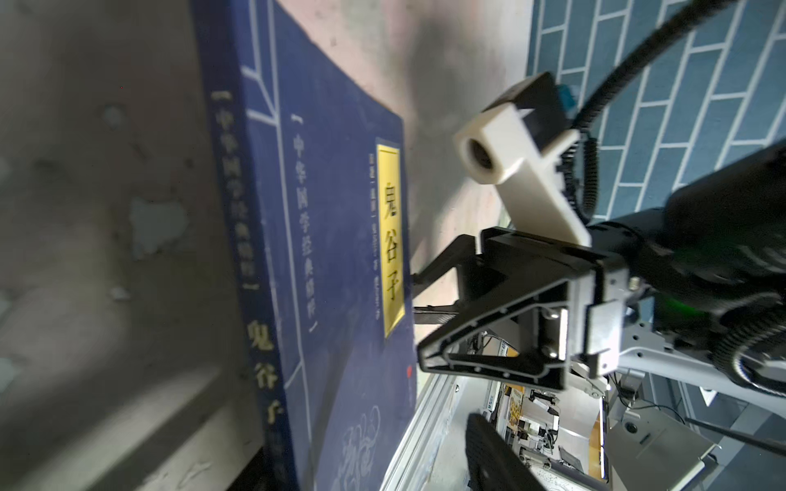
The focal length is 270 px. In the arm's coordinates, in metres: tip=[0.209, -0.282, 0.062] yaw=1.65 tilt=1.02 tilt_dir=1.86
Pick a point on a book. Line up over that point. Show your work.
Book: pixel (307, 140)
Going straight down, the gripper lands at: (349, 412)
Gap right in the image ≈ -0.008 m
Gap up in the image ≈ 0.085 m
Image right, in the arm's axes = (cos(yaw), sin(yaw)) = (cos(1.65), sin(1.65)) = (-0.079, 0.997)
Image up, in the arm's axes = (-sin(yaw), cos(yaw)) = (-0.997, -0.079)
Move = gap right · image right + gap up · image up = -0.008 · (-0.079, 0.997) + 0.085 · (-0.997, -0.079) = (-0.084, -0.015) m
Goal = tip + move = (0.209, -0.282) + (-0.084, -0.015) = (0.125, -0.297) m
Length of the move = √((-0.084)² + (-0.015)²) = 0.085 m
Lined up before the move (within 0.02 m)? 0.085 ≥ 0.02, so no
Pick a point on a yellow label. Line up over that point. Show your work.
Yellow label: pixel (389, 162)
Going straight down, the gripper lands at: (349, 412)
Gap right in the image ≈ 0.062 m
Gap up in the image ≈ 0.083 m
Image right, in the arm's axes = (cos(yaw), sin(yaw)) = (cos(1.65), sin(1.65)) = (-0.079, 0.997)
Image up, in the arm's axes = (-sin(yaw), cos(yaw)) = (-0.997, -0.079)
Move = gap right · image right + gap up · image up = 0.062 · (-0.079, 0.997) + 0.083 · (-0.997, -0.079) = (-0.088, 0.055) m
Goal = tip + move = (0.209, -0.282) + (-0.088, 0.055) = (0.121, -0.227) m
Length of the move = √((-0.088)² + 0.055²) = 0.104 m
Lined up before the move (within 0.02 m)? 0.104 ≥ 0.02, so no
